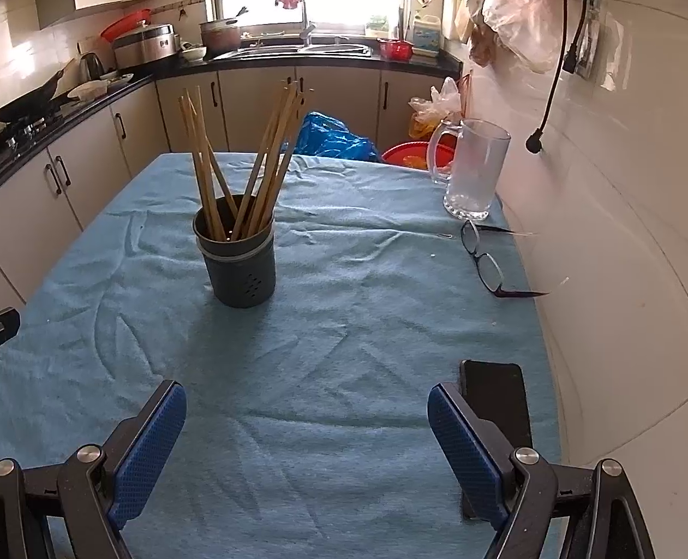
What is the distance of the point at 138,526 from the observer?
7.14 inches

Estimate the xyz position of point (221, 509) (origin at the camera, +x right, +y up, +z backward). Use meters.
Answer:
(-0.094, -0.186, -0.211)

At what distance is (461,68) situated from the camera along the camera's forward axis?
114.1 cm

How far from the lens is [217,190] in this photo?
0.516 metres

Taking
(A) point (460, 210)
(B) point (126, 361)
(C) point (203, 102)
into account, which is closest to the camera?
(B) point (126, 361)

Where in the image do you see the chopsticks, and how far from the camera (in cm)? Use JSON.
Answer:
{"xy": [250, 190], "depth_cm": 32.1}

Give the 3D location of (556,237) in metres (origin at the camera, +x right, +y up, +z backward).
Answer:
(0.406, 0.081, -0.541)

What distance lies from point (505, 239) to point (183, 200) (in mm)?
526

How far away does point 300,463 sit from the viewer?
250 millimetres

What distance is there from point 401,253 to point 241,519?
358 mm

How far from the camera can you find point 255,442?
0.846 ft

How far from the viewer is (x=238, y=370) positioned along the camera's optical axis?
306 millimetres

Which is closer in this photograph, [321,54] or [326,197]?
[326,197]

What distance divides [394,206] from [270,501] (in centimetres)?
43.7

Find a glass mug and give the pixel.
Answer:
[470, 172]

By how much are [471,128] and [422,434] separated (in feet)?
1.426

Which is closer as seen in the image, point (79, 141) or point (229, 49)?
point (79, 141)

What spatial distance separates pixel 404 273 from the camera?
1.362 feet

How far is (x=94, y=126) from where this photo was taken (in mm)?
942
